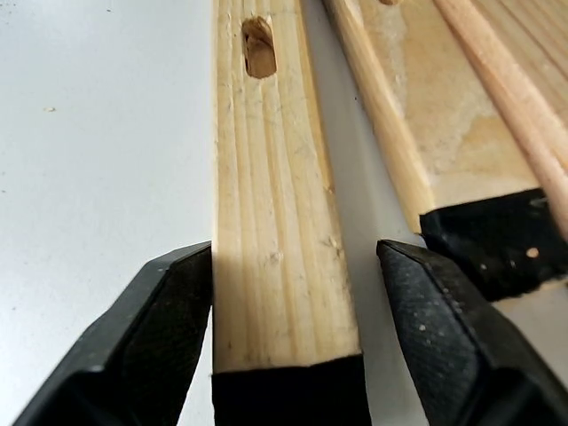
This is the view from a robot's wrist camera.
Is point column 315, row 317 or point column 145, row 221 the nearer one? Tell me briefly. Going with point column 315, row 317.
Tell me the distance from the viewpoint to point column 421, row 31. (in centimetres) Tell me briefly. The camera is 10.3cm from point column 421, row 31.
If I drew a straight line from point column 145, row 221 to point column 529, row 66, how long would it be in centimetres? Tell me briefly. approx 15.3cm
